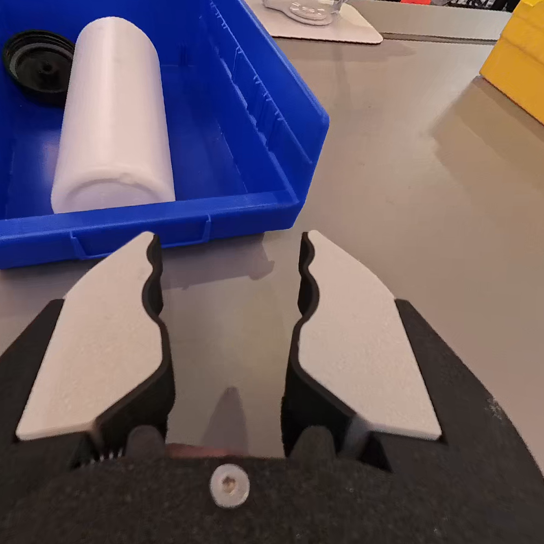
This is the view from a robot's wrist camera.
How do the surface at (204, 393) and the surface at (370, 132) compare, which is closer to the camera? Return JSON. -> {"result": "surface at (204, 393)"}
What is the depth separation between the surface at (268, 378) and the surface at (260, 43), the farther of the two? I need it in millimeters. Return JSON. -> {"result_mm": 31}
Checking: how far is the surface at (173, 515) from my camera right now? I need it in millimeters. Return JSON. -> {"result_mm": 46}
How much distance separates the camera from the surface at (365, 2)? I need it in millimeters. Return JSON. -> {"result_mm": 640}
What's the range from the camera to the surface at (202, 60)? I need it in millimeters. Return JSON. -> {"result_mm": 344}
